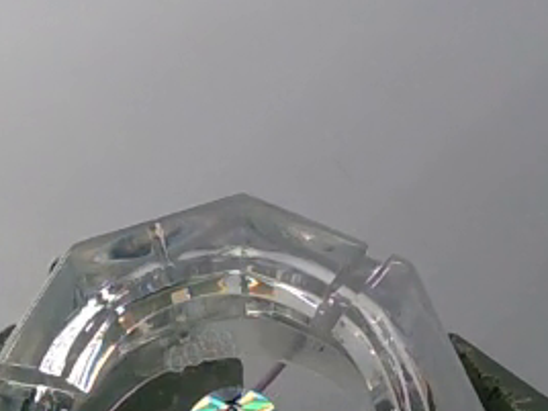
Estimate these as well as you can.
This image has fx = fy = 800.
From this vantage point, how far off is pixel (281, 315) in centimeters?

10.7 cm

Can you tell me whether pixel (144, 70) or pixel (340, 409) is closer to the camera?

pixel (340, 409)

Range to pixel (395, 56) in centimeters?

84.4 cm

